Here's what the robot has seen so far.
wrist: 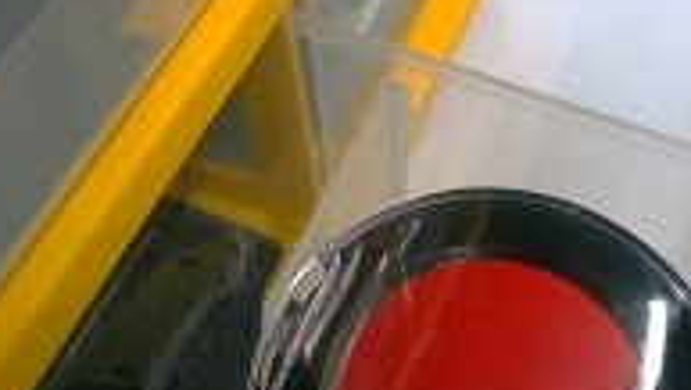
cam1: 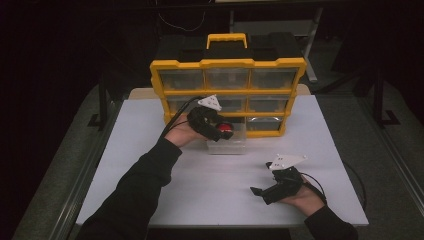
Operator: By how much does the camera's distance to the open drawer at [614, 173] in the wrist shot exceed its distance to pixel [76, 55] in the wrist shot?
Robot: approximately 2.9 centimetres
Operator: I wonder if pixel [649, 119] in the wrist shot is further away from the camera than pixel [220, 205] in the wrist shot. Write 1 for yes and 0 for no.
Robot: 1
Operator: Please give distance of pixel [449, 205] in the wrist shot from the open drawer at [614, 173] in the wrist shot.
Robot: approximately 6.6 centimetres
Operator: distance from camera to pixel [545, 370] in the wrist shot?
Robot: approximately 8.4 centimetres
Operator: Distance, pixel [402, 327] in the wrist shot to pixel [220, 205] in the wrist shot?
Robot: approximately 14.7 centimetres
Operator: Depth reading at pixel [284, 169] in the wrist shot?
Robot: approximately 20.1 centimetres
